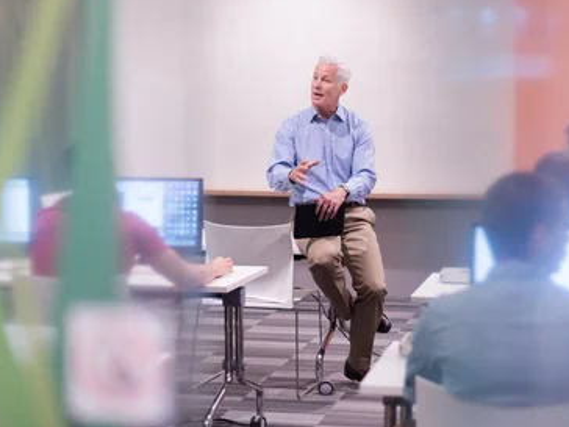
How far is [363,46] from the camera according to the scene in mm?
6280

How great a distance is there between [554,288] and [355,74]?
4.75 metres

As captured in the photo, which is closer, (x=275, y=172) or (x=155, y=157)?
(x=155, y=157)

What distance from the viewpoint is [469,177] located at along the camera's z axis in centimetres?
192

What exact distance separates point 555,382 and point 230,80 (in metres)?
5.01

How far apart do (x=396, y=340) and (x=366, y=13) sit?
11.9ft

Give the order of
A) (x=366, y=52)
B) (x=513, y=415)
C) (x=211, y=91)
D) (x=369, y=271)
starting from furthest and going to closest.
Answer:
(x=366, y=52) > (x=369, y=271) > (x=211, y=91) > (x=513, y=415)

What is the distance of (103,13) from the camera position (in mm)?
1974

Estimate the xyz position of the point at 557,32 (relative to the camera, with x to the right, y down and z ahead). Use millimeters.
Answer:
(498, -331, 1756)

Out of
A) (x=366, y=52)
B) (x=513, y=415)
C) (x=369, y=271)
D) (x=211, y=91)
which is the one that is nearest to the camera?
(x=513, y=415)

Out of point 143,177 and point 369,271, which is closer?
point 143,177

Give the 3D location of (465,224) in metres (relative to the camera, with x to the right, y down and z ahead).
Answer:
(0.38, 0.02, 2.07)

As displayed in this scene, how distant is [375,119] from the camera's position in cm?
609

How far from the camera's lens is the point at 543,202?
1.90 metres

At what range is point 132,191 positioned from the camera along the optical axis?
6.65 ft

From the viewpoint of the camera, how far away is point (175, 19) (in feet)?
6.79

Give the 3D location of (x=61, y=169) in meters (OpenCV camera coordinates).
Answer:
(-0.45, -0.09, 2.02)

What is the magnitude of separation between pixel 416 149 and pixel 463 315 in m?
0.77

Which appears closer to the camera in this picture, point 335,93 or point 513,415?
point 513,415

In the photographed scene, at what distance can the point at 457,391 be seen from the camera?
199 cm

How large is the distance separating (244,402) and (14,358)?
2.80 metres

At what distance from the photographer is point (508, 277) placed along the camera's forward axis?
2.02 metres

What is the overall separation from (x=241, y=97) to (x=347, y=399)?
275 centimetres
